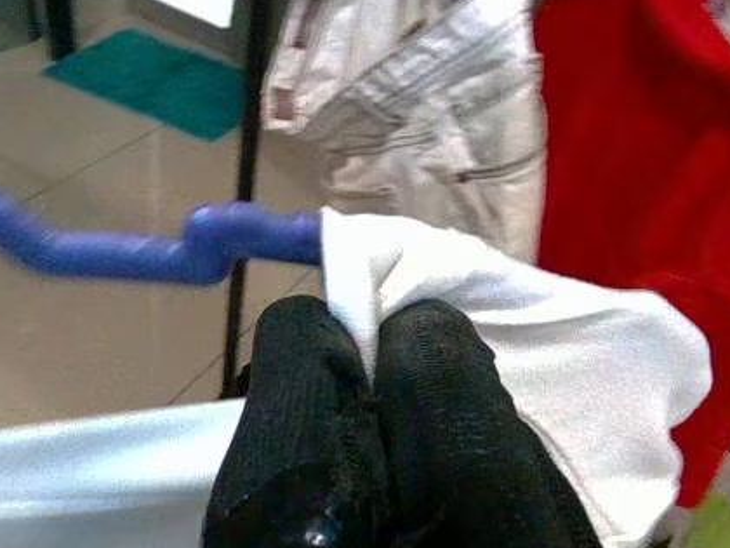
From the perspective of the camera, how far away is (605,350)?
12.2 cm

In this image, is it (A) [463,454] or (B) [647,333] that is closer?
(A) [463,454]

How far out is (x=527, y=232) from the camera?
502 millimetres

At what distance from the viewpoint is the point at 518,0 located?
445 mm

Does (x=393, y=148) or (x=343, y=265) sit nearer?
(x=343, y=265)

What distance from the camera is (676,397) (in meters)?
0.13

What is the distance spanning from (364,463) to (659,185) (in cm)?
51.8

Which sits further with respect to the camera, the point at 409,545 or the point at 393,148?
the point at 393,148

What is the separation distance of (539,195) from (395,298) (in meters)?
0.42

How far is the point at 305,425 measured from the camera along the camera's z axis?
0.06 m

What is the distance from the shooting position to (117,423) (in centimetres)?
11.8

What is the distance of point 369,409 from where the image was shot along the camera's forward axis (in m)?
0.07

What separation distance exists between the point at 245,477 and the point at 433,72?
1.478ft

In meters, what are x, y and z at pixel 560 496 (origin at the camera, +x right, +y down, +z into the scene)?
(0.017, 0.020, 0.063)

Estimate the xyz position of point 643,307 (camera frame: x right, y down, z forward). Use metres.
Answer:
(0.047, 0.006, 0.122)

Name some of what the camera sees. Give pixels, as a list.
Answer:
- white cloth [480, 324]

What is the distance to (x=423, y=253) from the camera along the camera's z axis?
98mm

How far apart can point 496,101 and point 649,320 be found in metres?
0.37
